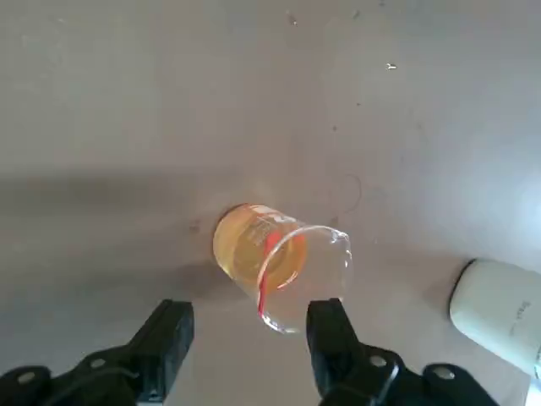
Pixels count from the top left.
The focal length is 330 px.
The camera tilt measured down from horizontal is 59°.
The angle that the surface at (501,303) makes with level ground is 85°.
